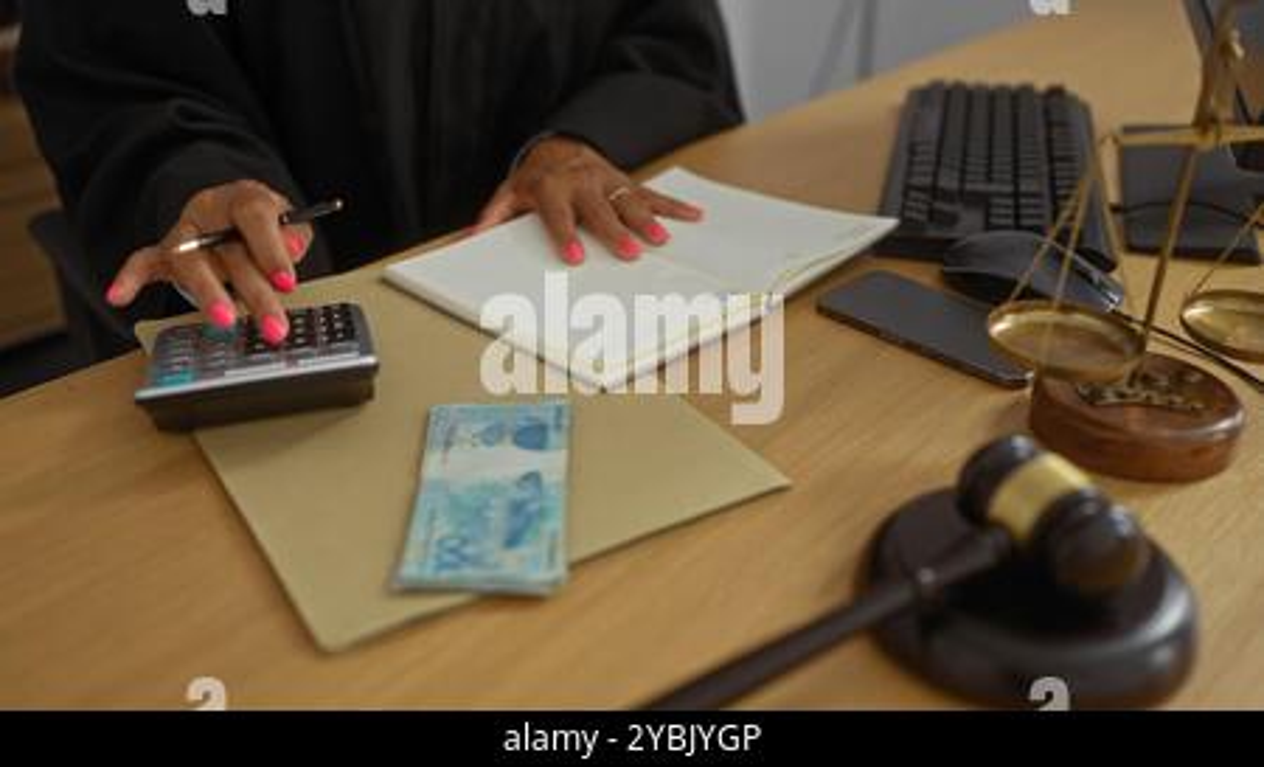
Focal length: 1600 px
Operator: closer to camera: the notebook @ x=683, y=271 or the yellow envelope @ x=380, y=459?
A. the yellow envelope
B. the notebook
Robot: A
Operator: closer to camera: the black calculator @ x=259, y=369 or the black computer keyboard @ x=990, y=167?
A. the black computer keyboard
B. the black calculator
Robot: B
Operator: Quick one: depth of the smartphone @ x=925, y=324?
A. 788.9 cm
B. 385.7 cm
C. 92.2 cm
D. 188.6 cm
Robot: C
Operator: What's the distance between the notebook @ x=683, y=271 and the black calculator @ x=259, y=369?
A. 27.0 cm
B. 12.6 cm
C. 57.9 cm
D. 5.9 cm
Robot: A
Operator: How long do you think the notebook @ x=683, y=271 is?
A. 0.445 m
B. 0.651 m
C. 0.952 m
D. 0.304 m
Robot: D
